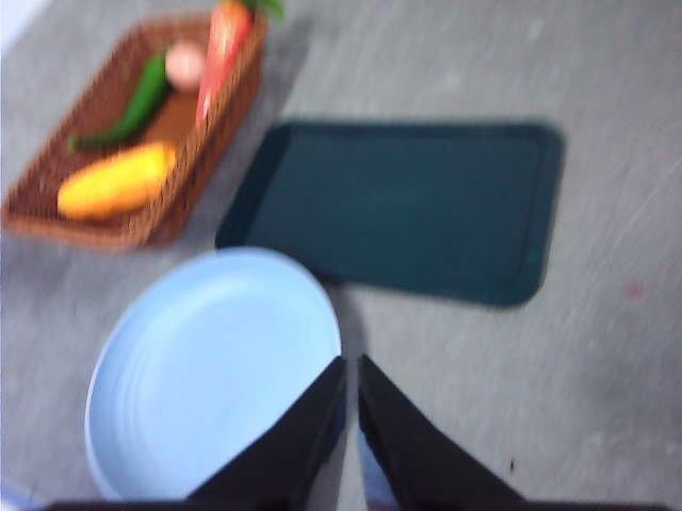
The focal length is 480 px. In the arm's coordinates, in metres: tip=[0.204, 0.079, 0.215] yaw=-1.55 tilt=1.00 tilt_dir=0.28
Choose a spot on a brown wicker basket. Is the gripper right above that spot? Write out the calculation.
Brown wicker basket: at (65, 229)
Going straight down, the gripper lands at: (469, 480)
Offset right in the picture ≈ -0.295 m
Offset up in the picture ≈ 0.191 m
Picture right, in the arm's axes = (cos(yaw), sin(yaw)) = (cos(-1.55), sin(-1.55)) = (0.021, -1.000)
Picture up, in the arm's axes = (-sin(yaw), cos(yaw)) = (1.000, 0.021)
Move = offset right × picture right + offset up × picture up = -0.295 × (0.021, -1.000) + 0.191 × (1.000, 0.021) = (0.185, 0.299) m
New position = tip + move = (0.204, 0.079) + (0.185, 0.299) = (0.389, 0.378) m
Length of the move = √(0.185² + 0.299²) = 0.352 m
Lined up (within 0.02 m)? 0.352 ≥ 0.02, so no
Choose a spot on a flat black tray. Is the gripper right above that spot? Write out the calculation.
Flat black tray: at (400, 209)
Going straight down, the gripper lands at: (469, 480)
Offset right in the picture ≈ -0.028 m
Offset up in the picture ≈ 0.195 m
Picture right, in the arm's axes = (cos(yaw), sin(yaw)) = (cos(-1.55), sin(-1.55)) = (0.021, -1.000)
Picture up, in the arm's axes = (-sin(yaw), cos(yaw)) = (1.000, 0.021)
Move = offset right × picture right + offset up × picture up = -0.028 × (0.021, -1.000) + 0.195 × (1.000, 0.021) = (0.194, 0.032) m
New position = tip + move = (0.204, 0.079) + (0.194, 0.032) = (0.398, 0.111) m
Length of the move = √(0.194² + 0.032²) = 0.197 m
Lined up (within 0.02 m)? 0.197 ≥ 0.02, so no
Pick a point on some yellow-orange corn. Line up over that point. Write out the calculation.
Yellow-orange corn: at (116, 182)
Going straight down, the gripper lands at: (469, 480)
Offset right in the picture ≈ -0.274 m
Offset up in the picture ≈ 0.248 m
Picture right, in the arm's axes = (cos(yaw), sin(yaw)) = (cos(-1.55), sin(-1.55)) = (0.021, -1.000)
Picture up, in the arm's axes = (-sin(yaw), cos(yaw)) = (1.000, 0.021)
Move = offset right × picture right + offset up × picture up = -0.274 × (0.021, -1.000) + 0.248 × (1.000, 0.021) = (0.242, 0.279) m
New position = tip + move = (0.204, 0.079) + (0.242, 0.279) = (0.446, 0.358) m
Length of the move = √(0.242² + 0.279²) = 0.369 m
Already lined up (within 0.02 m)? 0.369 ≥ 0.02, so no
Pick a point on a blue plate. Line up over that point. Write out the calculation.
Blue plate: at (213, 367)
Going straight down, the gripper lands at: (469, 480)
Offset right in the picture ≈ -0.179 m
Offset up in the picture ≈ 0.084 m
Picture right, in the arm's axes = (cos(yaw), sin(yaw)) = (cos(-1.55), sin(-1.55)) = (0.021, -1.000)
Picture up, in the arm's axes = (-sin(yaw), cos(yaw)) = (1.000, 0.021)
Move = offset right × picture right + offset up × picture up = -0.179 × (0.021, -1.000) + 0.084 × (1.000, 0.021) = (0.080, 0.181) m
New position = tip + move = (0.204, 0.079) + (0.080, 0.181) = (0.284, 0.260) m
Length of the move = √(0.080² + 0.181²) = 0.198 m
Already lined up (within 0.02 m)? 0.198 ≥ 0.02, so no
